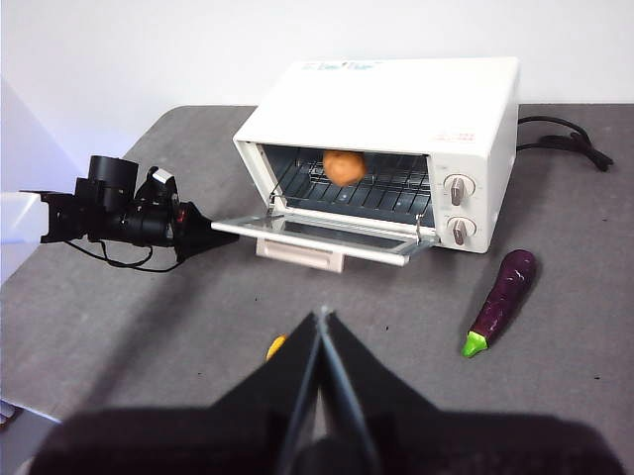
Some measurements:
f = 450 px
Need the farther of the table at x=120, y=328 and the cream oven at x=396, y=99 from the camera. The table.
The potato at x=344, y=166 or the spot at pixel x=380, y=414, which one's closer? The spot at pixel x=380, y=414.
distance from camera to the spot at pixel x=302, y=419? 9.2 centimetres.
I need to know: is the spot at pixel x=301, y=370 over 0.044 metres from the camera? Yes.
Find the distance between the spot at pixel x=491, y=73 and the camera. 59.4 centimetres.
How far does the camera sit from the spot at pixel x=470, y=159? 50.7 centimetres.
